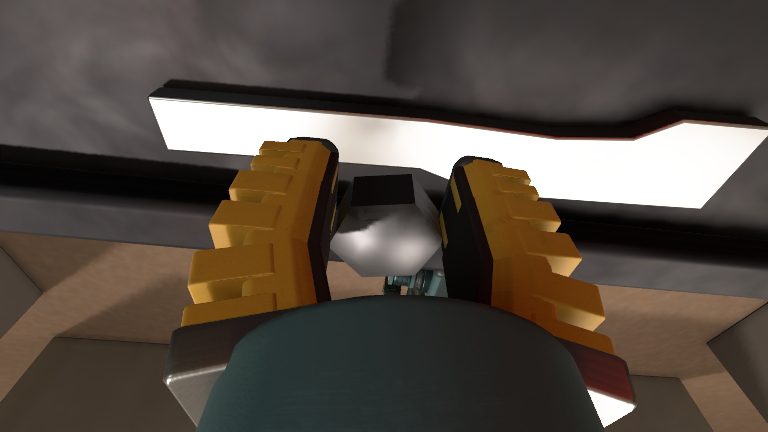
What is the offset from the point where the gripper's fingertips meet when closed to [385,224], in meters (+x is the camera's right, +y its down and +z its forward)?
(-0.002, 0.008, -0.005)

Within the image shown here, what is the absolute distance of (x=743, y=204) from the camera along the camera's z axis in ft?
0.73

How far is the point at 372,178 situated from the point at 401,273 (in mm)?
38

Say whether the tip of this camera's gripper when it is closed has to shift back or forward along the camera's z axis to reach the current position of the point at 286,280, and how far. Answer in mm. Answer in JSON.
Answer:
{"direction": "back", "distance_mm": 51}

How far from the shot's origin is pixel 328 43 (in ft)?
0.52

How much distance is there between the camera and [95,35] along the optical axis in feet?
0.52

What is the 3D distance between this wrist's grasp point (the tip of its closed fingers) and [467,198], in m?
0.03

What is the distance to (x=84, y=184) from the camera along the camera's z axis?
19.1 cm

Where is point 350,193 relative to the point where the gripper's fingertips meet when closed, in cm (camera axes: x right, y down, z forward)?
(-1.5, -0.3, 0.4)

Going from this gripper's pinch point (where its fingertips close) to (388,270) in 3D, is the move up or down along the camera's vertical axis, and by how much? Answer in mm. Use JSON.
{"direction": "down", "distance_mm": 26}

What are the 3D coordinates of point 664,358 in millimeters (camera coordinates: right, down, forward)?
(1682, 854, 1988)

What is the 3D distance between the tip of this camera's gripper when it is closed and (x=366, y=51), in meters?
0.09

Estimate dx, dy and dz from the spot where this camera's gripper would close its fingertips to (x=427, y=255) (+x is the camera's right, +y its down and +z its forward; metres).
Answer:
(0.014, 0.020, 0.008)

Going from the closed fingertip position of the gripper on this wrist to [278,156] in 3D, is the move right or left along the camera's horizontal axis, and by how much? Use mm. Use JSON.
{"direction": "left", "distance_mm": 36}

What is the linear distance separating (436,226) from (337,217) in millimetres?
38

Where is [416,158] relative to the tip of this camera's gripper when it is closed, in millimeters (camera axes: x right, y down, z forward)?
(15, -27, 66)

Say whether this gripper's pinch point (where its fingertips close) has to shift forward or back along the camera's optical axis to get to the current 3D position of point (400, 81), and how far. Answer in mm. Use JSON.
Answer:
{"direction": "forward", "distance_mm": 52}

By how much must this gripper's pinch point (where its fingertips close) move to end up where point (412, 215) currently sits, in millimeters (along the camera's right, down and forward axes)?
(7, 5, -5)

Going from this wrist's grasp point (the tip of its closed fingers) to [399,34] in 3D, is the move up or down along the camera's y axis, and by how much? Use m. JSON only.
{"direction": "up", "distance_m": 0.080}

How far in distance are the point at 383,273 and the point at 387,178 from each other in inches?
1.43
